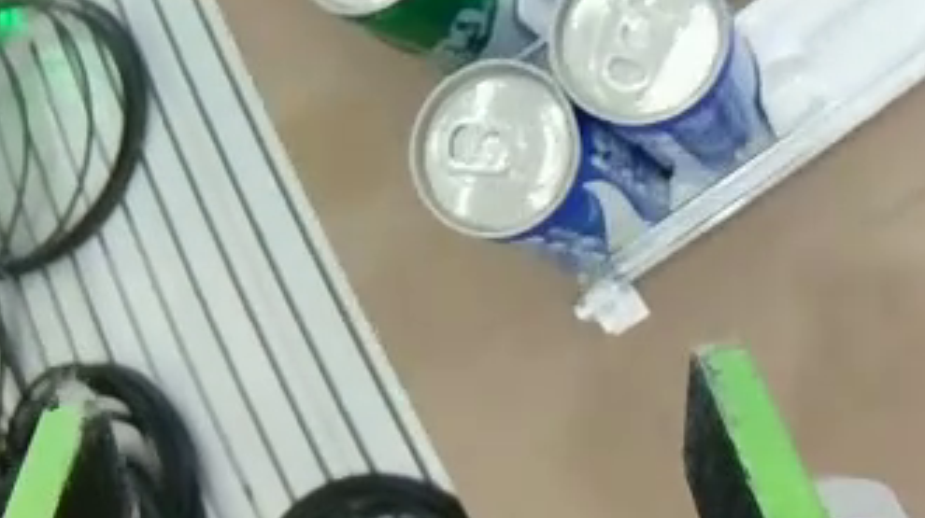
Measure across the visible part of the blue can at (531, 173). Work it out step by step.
Actual size ~ 4.4 cm
Edges: (481, 237), (579, 115)
Size in pixels = sqrt((579 - 481)**2 + (237 - 115)**2) = 156 px
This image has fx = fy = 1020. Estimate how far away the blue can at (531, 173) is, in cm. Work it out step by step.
Distance = focal length * actual size / size in pixels = 1020 * 4.4 / 156 = 28.8 cm
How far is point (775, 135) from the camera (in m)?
0.389
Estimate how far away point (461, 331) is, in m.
0.432
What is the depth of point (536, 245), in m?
0.314
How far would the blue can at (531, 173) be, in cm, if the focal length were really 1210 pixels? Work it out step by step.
Distance = focal length * actual size / size in pixels = 1210 * 4.4 / 156 = 34.1 cm
